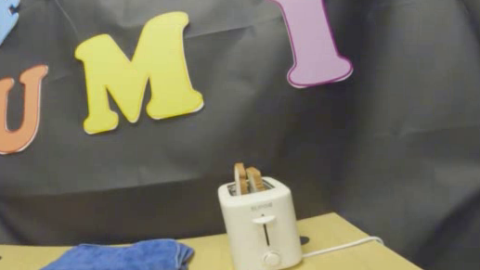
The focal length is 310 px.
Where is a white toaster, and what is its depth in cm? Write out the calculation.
Pixel: (260, 212)
Edge pixels: (227, 232), (296, 217)
Size in the image = sqrt((296 - 227)^2 + (232 - 217)^2) = 71 px
Actual size ≈ 12.4 cm
Distance = focal length * actual size / size in the image = 310 * 12.4 / 71 = 54.1 cm
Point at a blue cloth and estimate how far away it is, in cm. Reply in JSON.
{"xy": [156, 258], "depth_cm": 63.8}
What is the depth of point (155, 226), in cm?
83.3
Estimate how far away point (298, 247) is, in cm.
53.1
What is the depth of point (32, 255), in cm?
78.1
